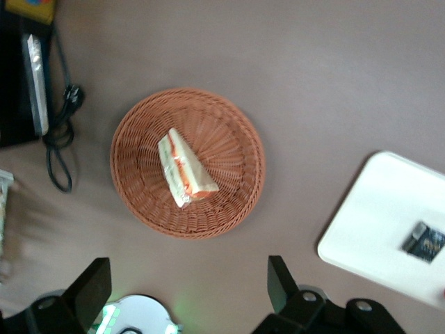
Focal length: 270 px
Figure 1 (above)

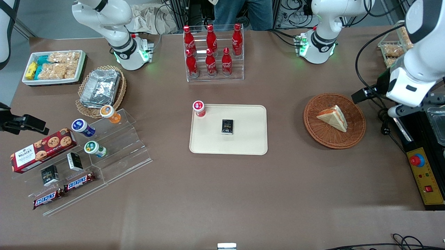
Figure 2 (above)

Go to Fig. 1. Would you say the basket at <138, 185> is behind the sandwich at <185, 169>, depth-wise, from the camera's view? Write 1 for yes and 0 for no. 1
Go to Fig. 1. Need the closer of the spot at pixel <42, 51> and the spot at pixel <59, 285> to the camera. It looks like the spot at pixel <42, 51> is nearer.
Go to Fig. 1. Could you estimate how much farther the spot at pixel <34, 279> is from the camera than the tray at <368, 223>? 11.0 centimetres farther.
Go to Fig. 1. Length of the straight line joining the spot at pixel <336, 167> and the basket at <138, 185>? Roughly 40.4 centimetres.
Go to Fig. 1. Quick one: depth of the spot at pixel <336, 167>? Estimated at 54.0 centimetres.
